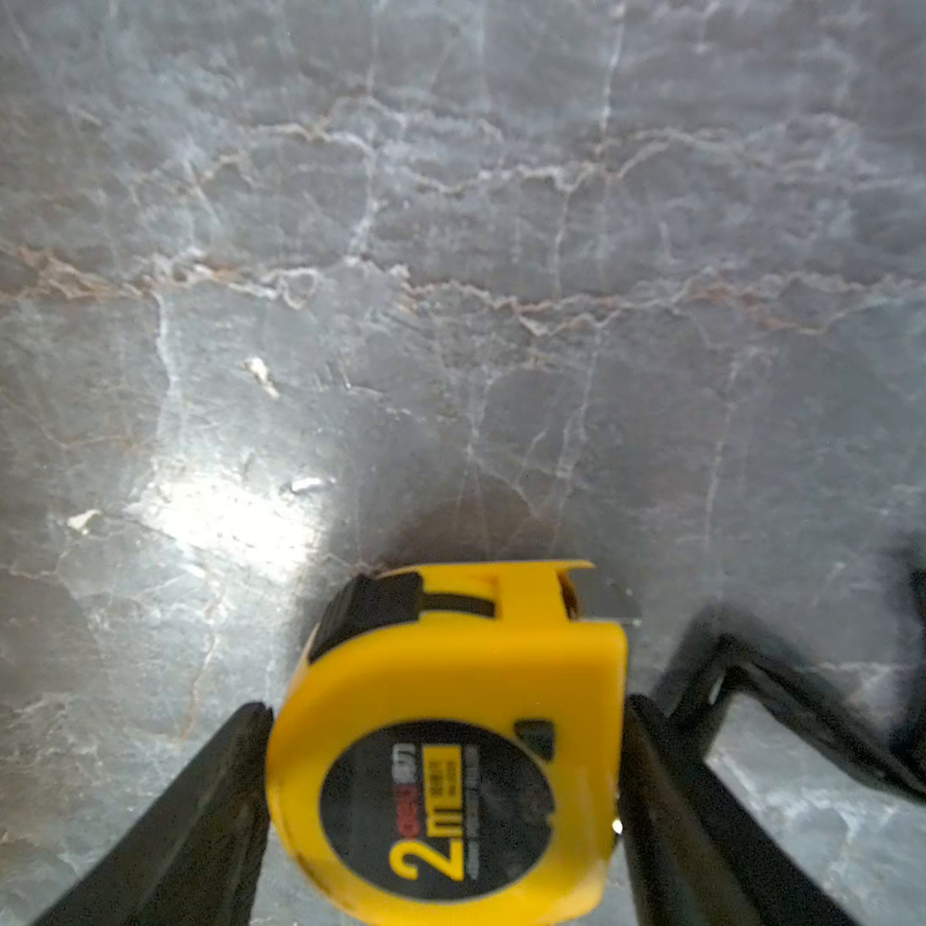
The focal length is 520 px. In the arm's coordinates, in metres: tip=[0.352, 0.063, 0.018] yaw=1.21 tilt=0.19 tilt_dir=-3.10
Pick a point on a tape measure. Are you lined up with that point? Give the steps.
Tape measure: at (444, 750)
Where the gripper would land: (444, 746)
Gap right in the picture ≈ 0.002 m
Gap up in the picture ≈ 0.016 m
Picture right, in the arm's axes = (cos(yaw), sin(yaw)) = (cos(1.21), sin(1.21)) = (0.353, 0.936)
Picture up, in the arm's axes = (-sin(yaw), cos(yaw)) = (-0.936, 0.353)
Move = gap right × picture right + gap up × picture up = 0.002 × (0.353, 0.936) + 0.016 × (-0.936, 0.353) = (-0.014, 0.008) m
Target = tip + move = (0.352, 0.063) + (-0.014, 0.008) = (0.338, 0.071) m
Distance to move = √((-0.014)² + 0.008²) = 0.016 m
Lined up (within 0.02 m)? 0.016 < 0.02, so yes
